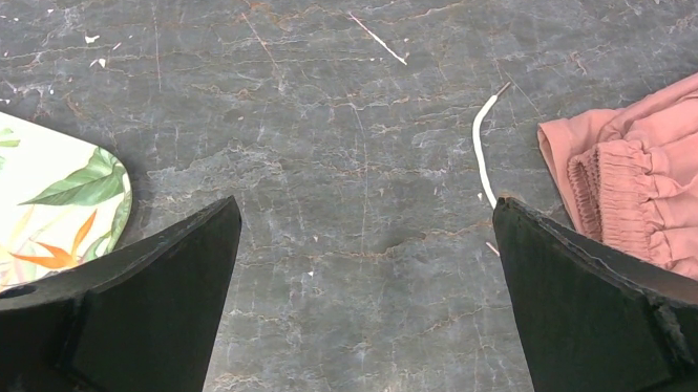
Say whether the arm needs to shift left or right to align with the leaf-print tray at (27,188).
left
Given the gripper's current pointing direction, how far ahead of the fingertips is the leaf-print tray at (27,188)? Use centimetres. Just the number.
9.9
